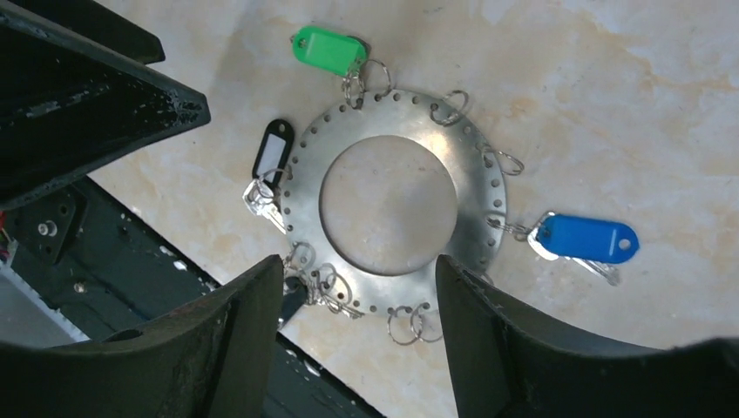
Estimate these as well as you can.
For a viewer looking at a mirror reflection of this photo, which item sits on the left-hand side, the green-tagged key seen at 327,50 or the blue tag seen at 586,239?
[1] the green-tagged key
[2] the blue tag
2
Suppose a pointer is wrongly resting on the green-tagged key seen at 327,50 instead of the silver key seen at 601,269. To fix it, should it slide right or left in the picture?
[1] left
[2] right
2
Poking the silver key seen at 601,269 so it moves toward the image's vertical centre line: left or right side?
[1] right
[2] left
1
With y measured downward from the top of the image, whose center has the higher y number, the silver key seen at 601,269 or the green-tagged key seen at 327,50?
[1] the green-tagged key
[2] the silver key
2
